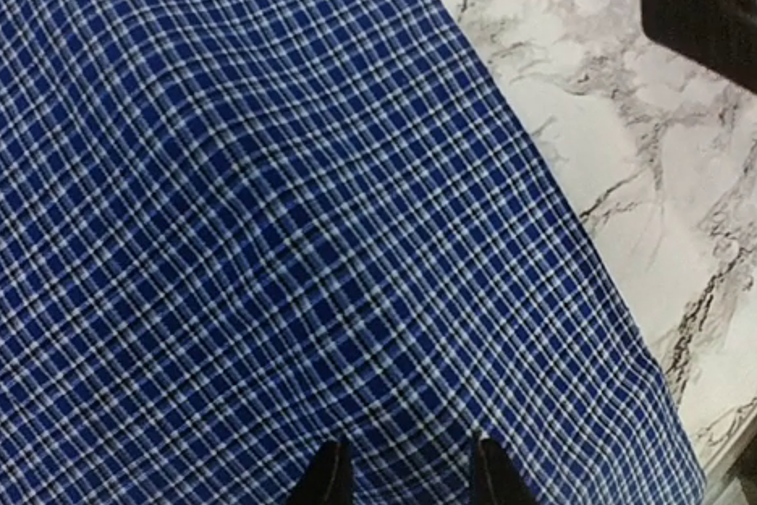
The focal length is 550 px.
Please report the left/right offset of the cloth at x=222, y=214 from the gripper. Answer in cm. Reply in plain English. Answer: The side-to-side move that centers the gripper on the cloth is 4.0 cm to the left.
Would the hand remain short of the cloth following a 2 cm forward move along its axis? Yes or no? Answer: yes
